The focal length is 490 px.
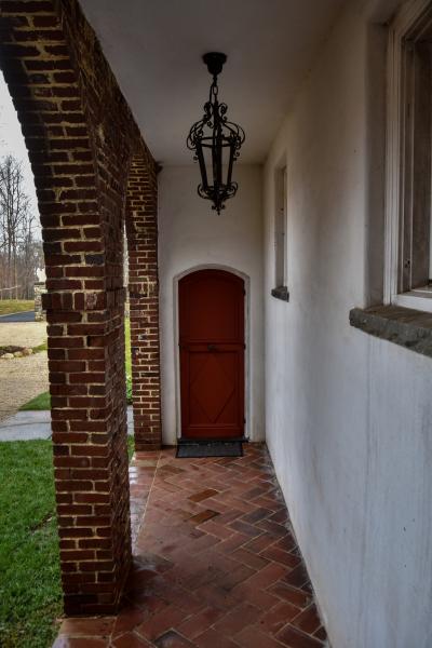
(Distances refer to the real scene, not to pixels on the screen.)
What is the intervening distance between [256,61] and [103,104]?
0.98m

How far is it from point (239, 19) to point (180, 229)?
3.43m

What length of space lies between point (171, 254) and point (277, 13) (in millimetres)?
3623

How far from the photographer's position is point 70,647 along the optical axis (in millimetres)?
2711

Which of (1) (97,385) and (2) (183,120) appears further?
(2) (183,120)

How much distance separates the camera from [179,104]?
372 cm

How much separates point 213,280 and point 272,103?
105 inches

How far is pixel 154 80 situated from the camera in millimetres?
3260

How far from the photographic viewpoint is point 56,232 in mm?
2746

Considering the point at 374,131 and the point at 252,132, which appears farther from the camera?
the point at 252,132

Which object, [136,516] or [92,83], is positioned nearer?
[92,83]

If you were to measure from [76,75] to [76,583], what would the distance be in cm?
286

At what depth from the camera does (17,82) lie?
7.80 feet

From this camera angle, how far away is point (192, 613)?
9.79 ft

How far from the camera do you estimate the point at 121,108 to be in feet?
11.3

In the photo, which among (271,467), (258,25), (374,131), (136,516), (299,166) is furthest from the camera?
(271,467)

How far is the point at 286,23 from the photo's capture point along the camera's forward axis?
2535mm

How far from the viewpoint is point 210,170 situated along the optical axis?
5.93m

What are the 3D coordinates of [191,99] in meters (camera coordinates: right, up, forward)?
(-0.18, 1.67, 3.63)

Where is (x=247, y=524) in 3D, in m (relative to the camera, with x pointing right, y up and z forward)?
(0.27, -1.67, 4.07)

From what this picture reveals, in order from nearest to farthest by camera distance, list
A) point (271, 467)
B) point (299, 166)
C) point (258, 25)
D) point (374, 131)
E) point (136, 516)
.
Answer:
point (374, 131) → point (258, 25) → point (299, 166) → point (136, 516) → point (271, 467)

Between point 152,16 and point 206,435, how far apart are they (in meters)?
4.85

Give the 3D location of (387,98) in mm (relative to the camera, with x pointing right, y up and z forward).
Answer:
(696, 916, 1979)
